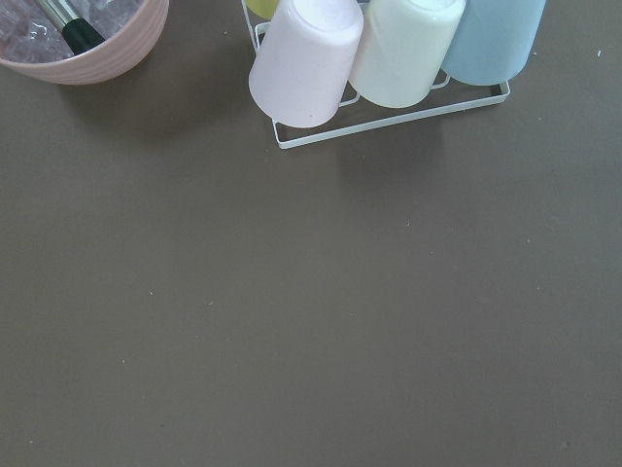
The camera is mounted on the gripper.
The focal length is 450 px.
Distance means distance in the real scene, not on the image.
Question: Measure pixel (222, 239) to pixel (63, 37), straight line.
Answer: 248 mm

Question: How far from the camera would you say pixel (341, 163) is?
Answer: 440 mm

Question: How distant is pixel (341, 163) from pixel (530, 295)?
Answer: 211 mm

Question: I'd like the distance from the camera to pixel (63, 37).
Answer: 434 mm

